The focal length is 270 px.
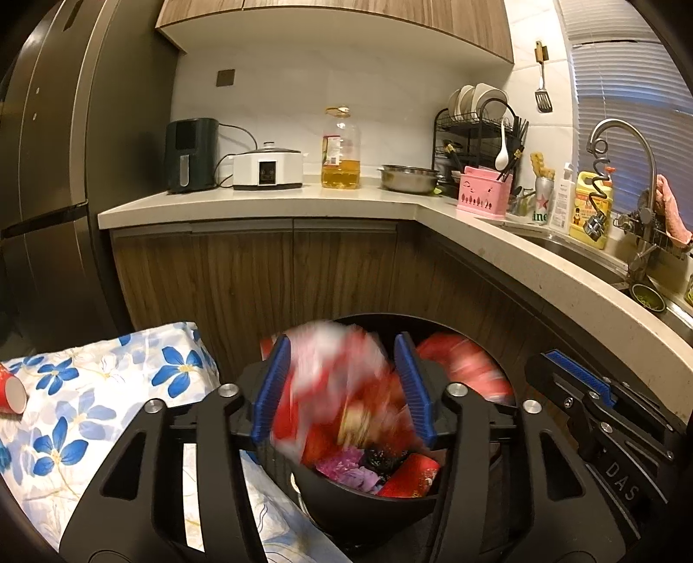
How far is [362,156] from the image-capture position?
114.9 cm

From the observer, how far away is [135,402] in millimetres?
219

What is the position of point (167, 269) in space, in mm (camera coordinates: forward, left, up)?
(659, 521, 20)

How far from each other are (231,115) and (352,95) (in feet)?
1.859

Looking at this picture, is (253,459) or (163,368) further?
(163,368)

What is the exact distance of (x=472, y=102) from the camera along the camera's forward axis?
80.2 centimetres

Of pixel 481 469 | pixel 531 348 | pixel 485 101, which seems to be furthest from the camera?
pixel 485 101

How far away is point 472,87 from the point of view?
78.3 centimetres

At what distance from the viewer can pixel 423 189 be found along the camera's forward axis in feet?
3.336

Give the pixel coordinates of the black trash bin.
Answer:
(364, 507)

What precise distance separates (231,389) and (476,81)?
63.83 inches

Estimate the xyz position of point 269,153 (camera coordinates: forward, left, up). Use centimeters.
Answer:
(80.3, 25.0, 41.3)

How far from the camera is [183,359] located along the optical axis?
1.018 ft

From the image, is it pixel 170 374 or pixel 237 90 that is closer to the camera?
pixel 170 374

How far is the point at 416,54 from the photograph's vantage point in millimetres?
917

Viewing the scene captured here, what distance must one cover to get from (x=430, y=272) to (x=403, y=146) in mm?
796

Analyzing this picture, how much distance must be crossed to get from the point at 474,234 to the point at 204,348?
1.754 feet

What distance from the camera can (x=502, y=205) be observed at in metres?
0.627
